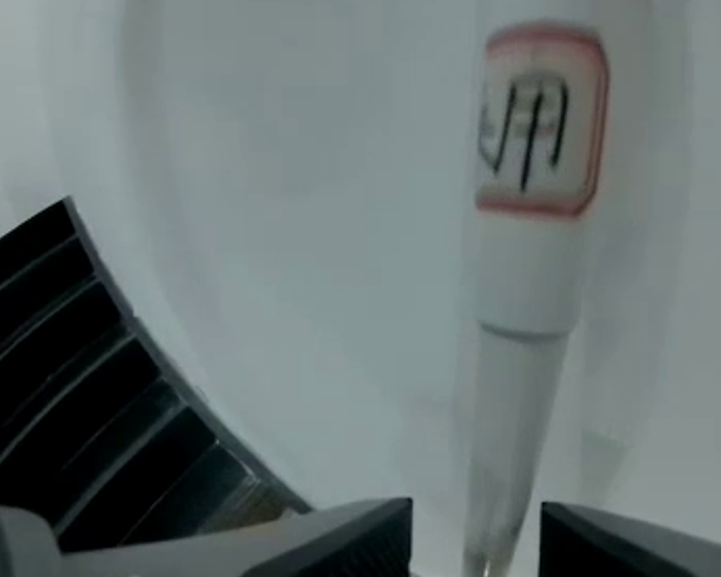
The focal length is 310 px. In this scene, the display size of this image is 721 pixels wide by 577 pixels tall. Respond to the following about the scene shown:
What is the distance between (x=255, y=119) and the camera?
0.146 metres

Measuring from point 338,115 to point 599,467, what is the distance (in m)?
0.158

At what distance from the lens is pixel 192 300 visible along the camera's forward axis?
290 millimetres

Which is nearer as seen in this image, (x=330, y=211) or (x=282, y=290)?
(x=330, y=211)

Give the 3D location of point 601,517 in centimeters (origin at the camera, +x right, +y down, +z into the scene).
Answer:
(5.9, 6.0, 5.1)

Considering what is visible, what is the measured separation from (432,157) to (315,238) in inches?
2.54

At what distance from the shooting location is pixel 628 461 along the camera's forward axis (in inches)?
2.70

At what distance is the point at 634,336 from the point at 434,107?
8.6 centimetres

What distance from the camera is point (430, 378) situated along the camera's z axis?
4.86 inches

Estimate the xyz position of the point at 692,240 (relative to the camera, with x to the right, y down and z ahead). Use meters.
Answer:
(0.073, -0.016, 0.046)

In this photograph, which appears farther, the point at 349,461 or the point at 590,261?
the point at 349,461

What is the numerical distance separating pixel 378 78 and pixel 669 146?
0.085 metres

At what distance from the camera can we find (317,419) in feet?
0.682

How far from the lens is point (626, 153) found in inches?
2.11

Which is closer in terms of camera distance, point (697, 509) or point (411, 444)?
point (697, 509)

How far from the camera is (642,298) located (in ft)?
0.191

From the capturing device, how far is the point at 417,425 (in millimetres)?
140
